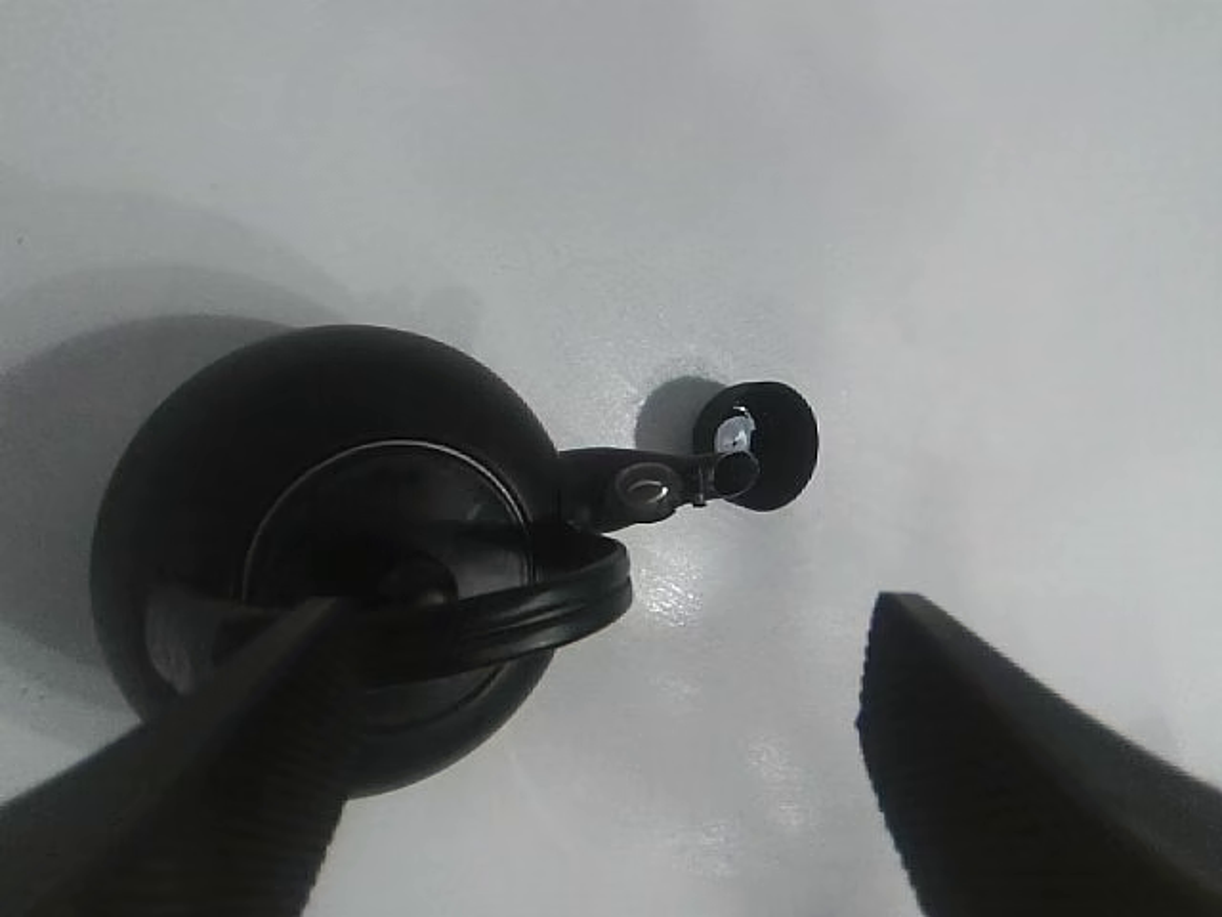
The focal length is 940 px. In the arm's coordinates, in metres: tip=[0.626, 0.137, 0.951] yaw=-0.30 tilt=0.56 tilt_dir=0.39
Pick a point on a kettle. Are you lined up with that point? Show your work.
Kettle: pixel (327, 554)
Where the gripper would land: (388, 542)
Gap right in the image ≈ -0.013 m
Gap up in the image ≈ -0.002 m
Image right, in the arm's axes = (cos(yaw), sin(yaw)) = (cos(-0.30), sin(-0.30)) = (0.955, -0.296)
Image up, in the arm's axes = (-sin(yaw), cos(yaw)) = (0.296, 0.955)
Move = gap right × image right + gap up × image up = -0.013 × (0.955, -0.296) + (-0.002) × (0.296, 0.955) = (-0.013, 0.002) m
Goal = tip + move = (0.626, 0.137) + (-0.013, 0.002) = (0.613, 0.139) m
Length of the move = √((-0.013)² + 0.002²) = 0.013 m
Lined up (within 0.02 m)? 0.013 < 0.02, so yes
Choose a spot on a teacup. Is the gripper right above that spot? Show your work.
Teacup: pixel (764, 446)
Where the gripper would land: (388, 542)
Gap right in the image ≈ 0.164 m
Gap up in the image ≈ 0.017 m
Image right, in the arm's axes = (cos(yaw), sin(yaw)) = (cos(-0.30), sin(-0.30)) = (0.955, -0.296)
Image up, in the arm's axes = (-sin(yaw), cos(yaw)) = (0.296, 0.955)
Move = gap right × image right + gap up × image up = 0.164 × (0.955, -0.296) + 0.017 × (0.296, 0.955) = (0.162, -0.032) m
Goal = tip + move = (0.626, 0.137) + (0.162, -0.032) = (0.788, 0.105) m
Length of the move = √(0.162² + (-0.032)²) = 0.165 m
Lined up (within 0.02 m)? 0.165 ≥ 0.02, so no
